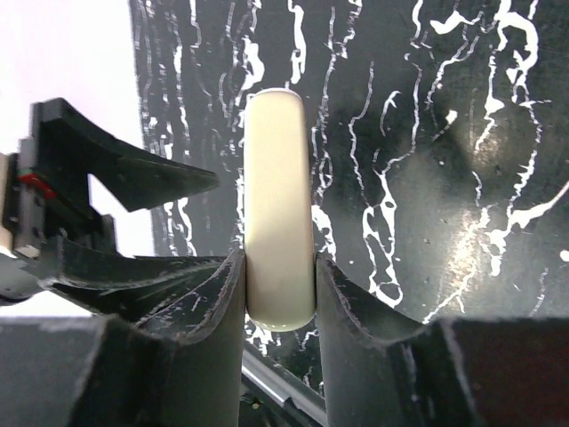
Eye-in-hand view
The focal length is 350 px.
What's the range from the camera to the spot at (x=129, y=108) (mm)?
485 mm.

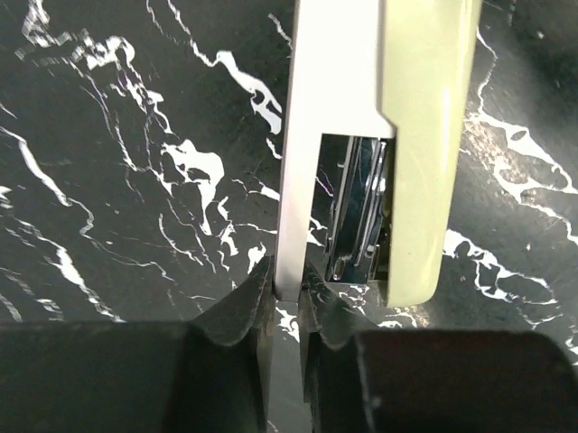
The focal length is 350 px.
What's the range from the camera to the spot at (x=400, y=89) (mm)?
80 mm.

